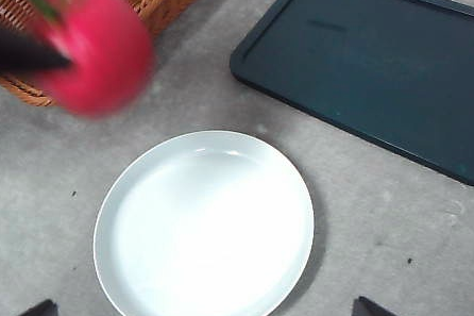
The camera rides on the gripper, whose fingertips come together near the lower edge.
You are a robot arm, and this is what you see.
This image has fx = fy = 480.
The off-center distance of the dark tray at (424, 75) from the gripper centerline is 19 cm right.
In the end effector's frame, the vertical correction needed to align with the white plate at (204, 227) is 10 cm down.
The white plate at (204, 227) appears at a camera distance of 41 cm.
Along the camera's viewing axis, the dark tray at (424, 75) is 42 cm out.
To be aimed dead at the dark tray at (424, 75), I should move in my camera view up.
